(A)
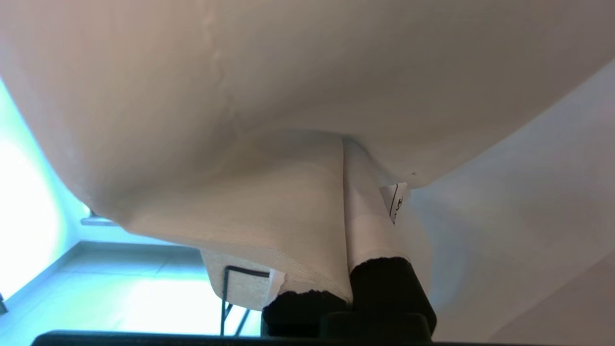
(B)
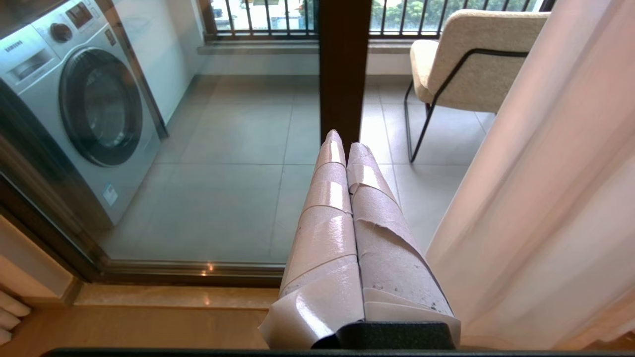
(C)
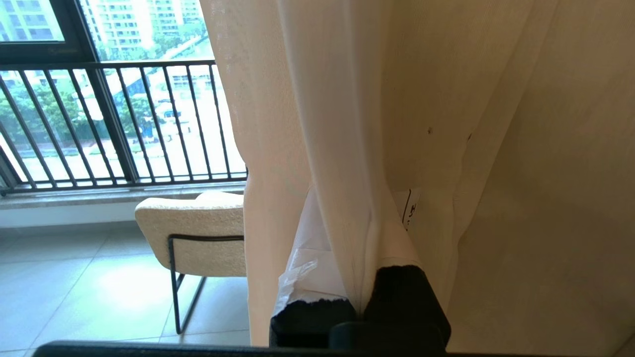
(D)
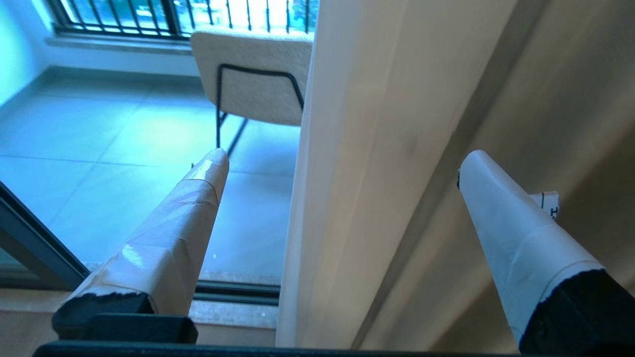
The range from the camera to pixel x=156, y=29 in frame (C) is 6 feet.
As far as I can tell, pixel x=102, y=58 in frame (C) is 6 feet from the camera.
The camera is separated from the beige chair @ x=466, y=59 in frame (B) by 4 feet.
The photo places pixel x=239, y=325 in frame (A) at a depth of 6 feet.
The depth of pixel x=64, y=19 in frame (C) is 5 feet.
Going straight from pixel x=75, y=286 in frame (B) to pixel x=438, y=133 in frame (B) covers 6 feet.
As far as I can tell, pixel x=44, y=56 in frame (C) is 6 feet from the camera.
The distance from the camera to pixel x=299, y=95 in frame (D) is 4 feet.
